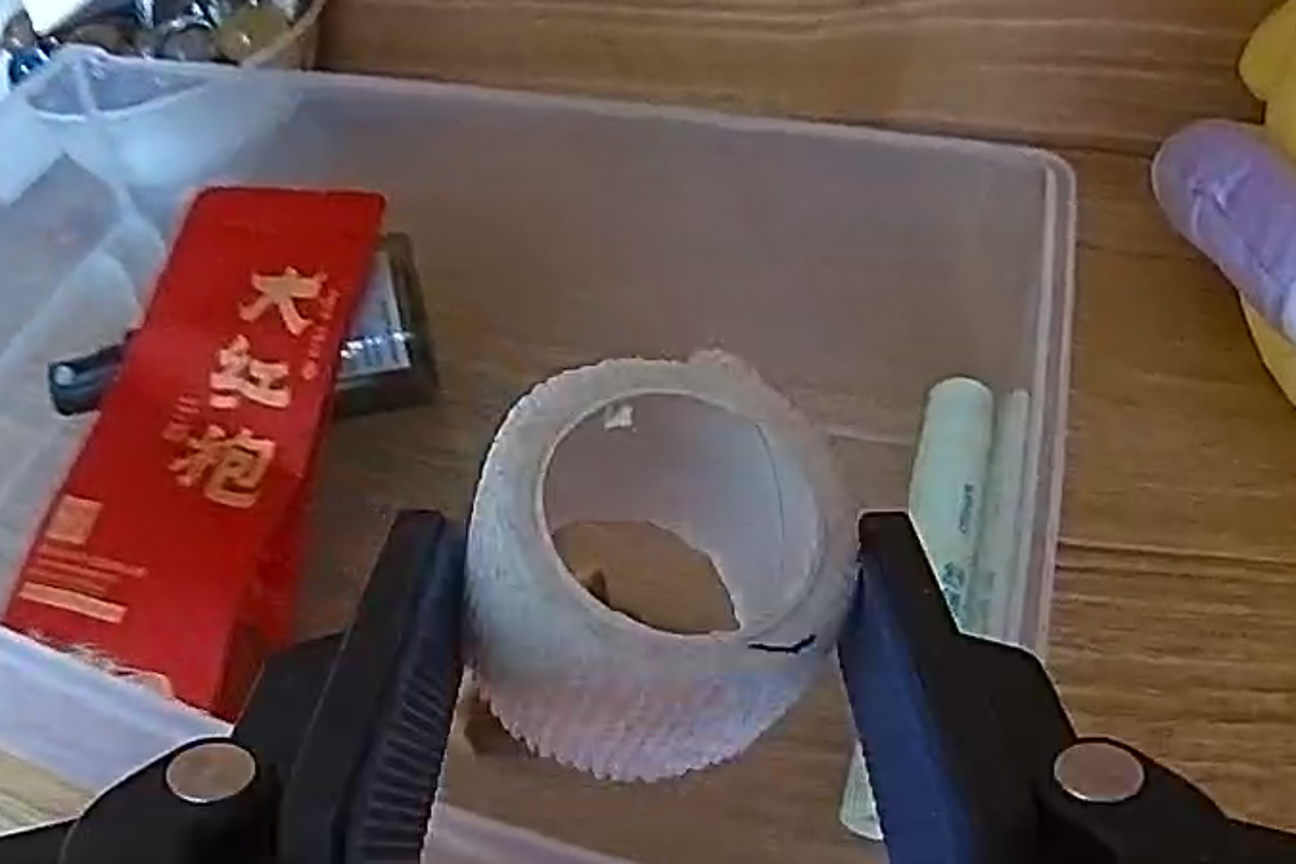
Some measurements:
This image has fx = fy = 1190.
Ranking the red packet and the white ribbed tape roll by depth, the farther comes out as the red packet.
From the image, the width of the white ribbed tape roll is estimated at 3.7 cm.
